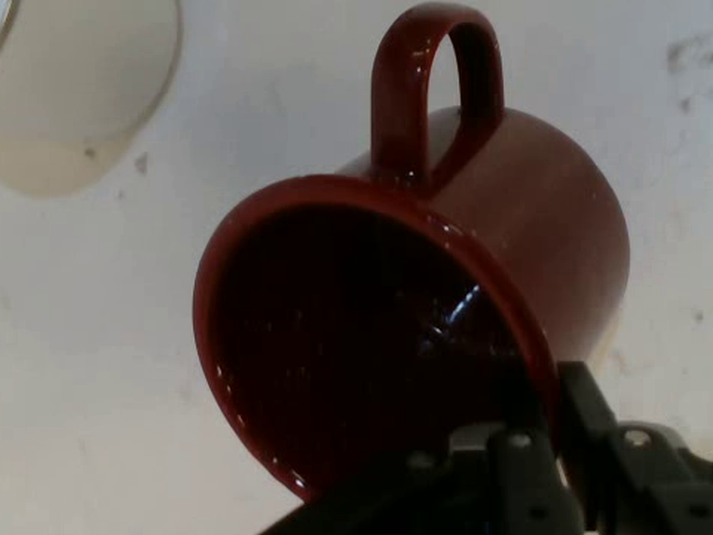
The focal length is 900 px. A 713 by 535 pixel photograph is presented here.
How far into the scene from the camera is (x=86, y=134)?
38.0 centimetres

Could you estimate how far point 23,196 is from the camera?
421 mm

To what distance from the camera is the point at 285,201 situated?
17.9 centimetres

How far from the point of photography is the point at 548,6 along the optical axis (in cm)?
32.9

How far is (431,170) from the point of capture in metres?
0.180

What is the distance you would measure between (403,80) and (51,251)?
286 mm

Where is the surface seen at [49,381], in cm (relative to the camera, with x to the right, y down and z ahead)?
(-13.8, 5.1, 41.4)

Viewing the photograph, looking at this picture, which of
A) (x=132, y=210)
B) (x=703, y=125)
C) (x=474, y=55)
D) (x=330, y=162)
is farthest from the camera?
(x=132, y=210)

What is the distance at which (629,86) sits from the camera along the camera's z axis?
316 mm

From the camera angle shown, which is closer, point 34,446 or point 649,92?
point 649,92

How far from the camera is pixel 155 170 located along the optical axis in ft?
1.293

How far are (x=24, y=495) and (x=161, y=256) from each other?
13.0 cm

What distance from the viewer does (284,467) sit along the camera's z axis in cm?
21.5

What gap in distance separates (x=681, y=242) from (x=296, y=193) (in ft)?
0.591

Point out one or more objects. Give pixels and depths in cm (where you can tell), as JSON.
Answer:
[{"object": "mug", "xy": [412, 335], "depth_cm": 25.4}, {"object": "handle", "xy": [434, 88]}]

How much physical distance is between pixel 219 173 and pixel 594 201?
210mm

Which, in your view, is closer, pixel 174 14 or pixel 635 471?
pixel 635 471

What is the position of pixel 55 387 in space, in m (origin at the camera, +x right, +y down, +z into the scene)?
(-0.135, 0.054, 0.413)
